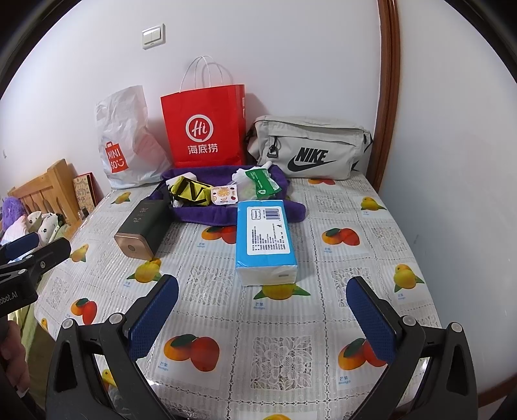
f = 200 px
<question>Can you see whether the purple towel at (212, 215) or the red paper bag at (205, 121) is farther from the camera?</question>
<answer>The red paper bag.</answer>
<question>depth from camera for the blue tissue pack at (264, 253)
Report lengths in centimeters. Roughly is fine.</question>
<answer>29 centimeters.</answer>
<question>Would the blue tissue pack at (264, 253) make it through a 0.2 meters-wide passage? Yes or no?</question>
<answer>Yes.</answer>
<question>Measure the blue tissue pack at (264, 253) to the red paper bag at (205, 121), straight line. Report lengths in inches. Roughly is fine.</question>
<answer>17 inches.</answer>
